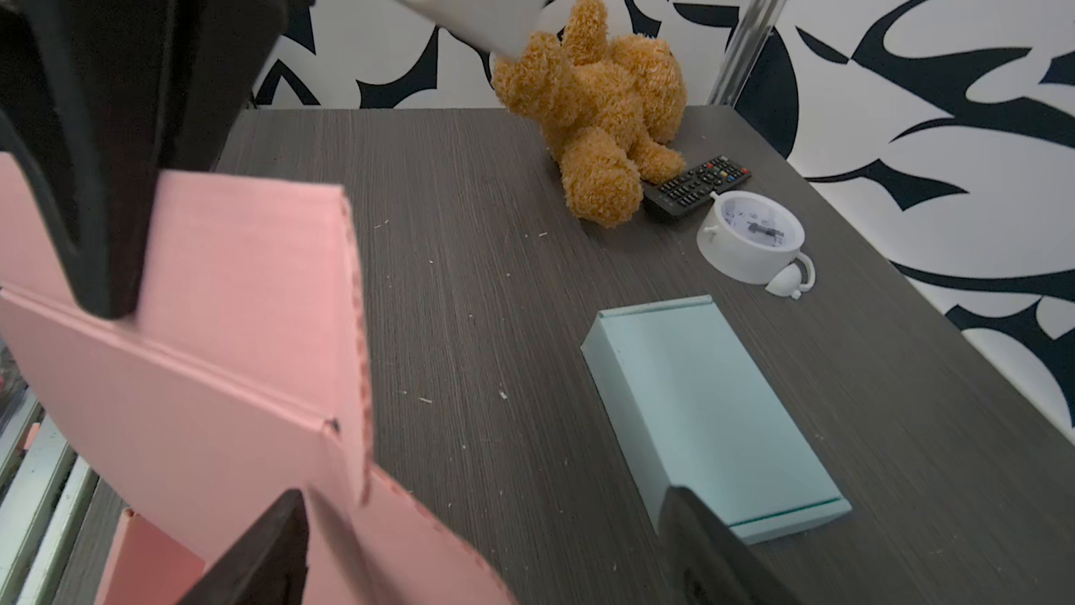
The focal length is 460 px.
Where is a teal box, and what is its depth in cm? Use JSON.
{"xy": [706, 433], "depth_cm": 29.4}
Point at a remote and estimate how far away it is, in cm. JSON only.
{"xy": [670, 199], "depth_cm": 49.7}
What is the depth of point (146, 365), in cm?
11.2
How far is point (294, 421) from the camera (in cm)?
8.7
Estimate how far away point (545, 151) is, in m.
0.58
